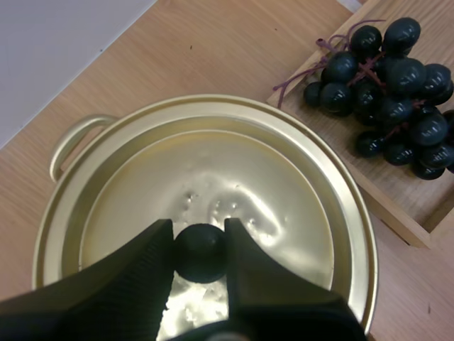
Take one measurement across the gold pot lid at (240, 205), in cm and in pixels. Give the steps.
Real size: about 17.6 cm
Edges: (58, 182), (369, 222)
Size in the image = sqrt((369 - 58)^2 + (222 - 182)^2) = 314 px
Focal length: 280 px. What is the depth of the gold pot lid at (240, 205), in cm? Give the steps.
Distance from the camera = focal length * real size / size in the image = 280 * 17.6 / 314 = 15.7 cm
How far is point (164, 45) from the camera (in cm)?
25.5
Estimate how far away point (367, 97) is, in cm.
18.9
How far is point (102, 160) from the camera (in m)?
0.16
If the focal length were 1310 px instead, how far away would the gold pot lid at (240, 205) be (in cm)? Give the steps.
Distance from the camera = focal length * real size / size in the image = 1310 * 17.6 / 314 = 73.4 cm
